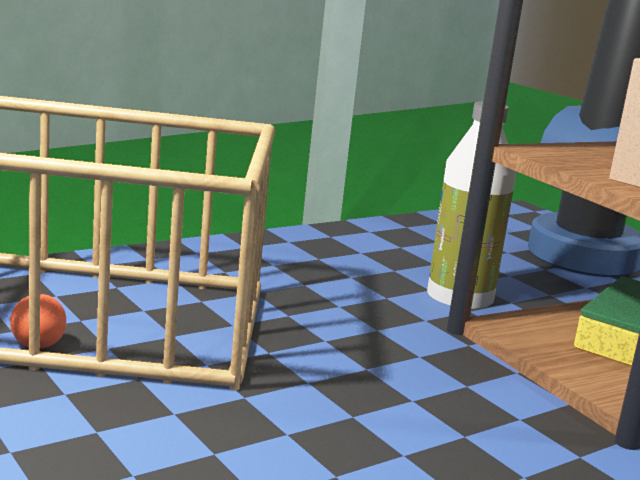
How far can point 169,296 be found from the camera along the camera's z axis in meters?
0.63

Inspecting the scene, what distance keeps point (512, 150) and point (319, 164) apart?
5.735ft

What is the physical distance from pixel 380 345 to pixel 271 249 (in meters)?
0.23

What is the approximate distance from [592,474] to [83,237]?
2.33m

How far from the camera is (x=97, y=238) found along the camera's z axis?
0.81 meters

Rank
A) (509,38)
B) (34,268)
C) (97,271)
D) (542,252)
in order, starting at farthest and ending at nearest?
(542,252) → (97,271) → (509,38) → (34,268)

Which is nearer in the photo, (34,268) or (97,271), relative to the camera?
(34,268)

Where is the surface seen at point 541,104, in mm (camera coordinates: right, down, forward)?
(1449, -886, 6096)

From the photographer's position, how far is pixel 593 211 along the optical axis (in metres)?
0.98

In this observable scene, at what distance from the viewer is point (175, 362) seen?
687 mm

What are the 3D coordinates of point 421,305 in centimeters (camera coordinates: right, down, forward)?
(9.2, 5.9, 84.5)

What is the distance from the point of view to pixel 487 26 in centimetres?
576.5

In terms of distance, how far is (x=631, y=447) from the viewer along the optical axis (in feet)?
2.08

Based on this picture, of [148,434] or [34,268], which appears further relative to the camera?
[34,268]

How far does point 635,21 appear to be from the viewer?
92.3cm

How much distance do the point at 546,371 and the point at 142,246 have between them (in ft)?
1.36

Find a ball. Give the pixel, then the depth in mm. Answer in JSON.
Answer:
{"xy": [47, 321], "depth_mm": 666}

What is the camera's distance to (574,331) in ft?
2.60
